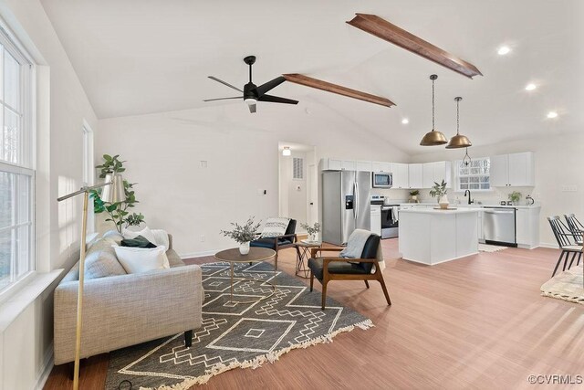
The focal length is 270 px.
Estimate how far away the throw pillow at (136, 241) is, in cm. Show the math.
Endpoints: (120, 243), (156, 245)
Real size ~ 38.9 cm
Size in pixels = sqrt((156 - 120)**2 + (245 - 243)**2) = 36 px
Distance from the camera = focal length * real size / size in pixels = 270 * 38.9 / 36 = 291.8 cm
